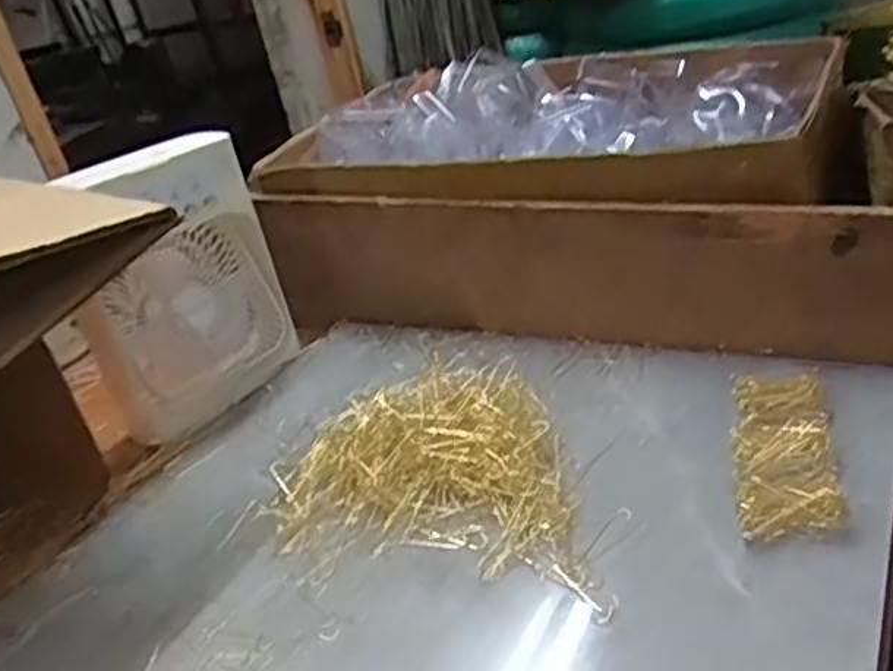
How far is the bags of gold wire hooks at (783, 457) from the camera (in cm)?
63.6
